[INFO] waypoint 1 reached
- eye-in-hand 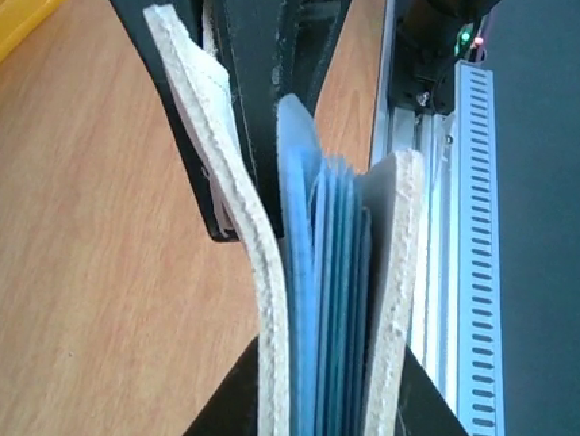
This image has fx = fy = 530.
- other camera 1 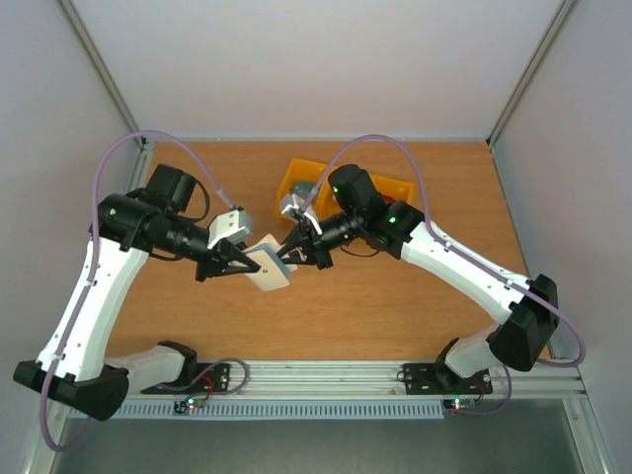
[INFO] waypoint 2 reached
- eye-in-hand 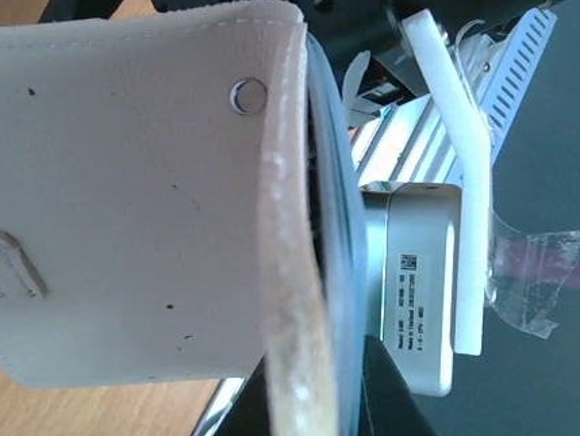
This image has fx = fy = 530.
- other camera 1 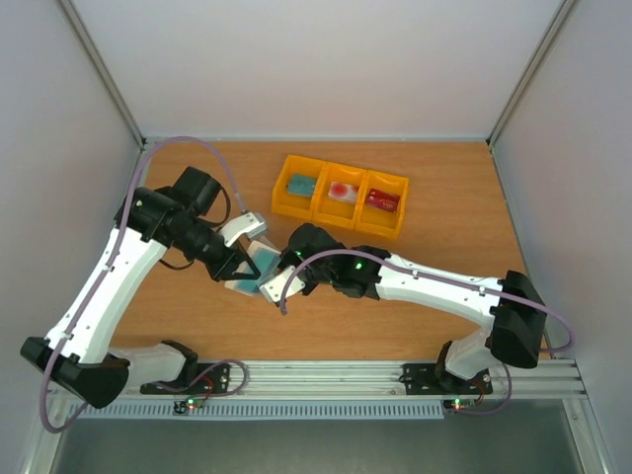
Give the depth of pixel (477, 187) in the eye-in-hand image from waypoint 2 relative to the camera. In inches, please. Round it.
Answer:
Approx. 4 in.
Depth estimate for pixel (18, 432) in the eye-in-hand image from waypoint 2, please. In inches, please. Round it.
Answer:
Approx. 13 in.
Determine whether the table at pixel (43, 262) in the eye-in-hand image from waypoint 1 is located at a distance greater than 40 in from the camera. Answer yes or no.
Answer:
No.
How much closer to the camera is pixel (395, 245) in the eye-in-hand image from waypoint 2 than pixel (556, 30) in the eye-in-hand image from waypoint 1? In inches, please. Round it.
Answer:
20 in.
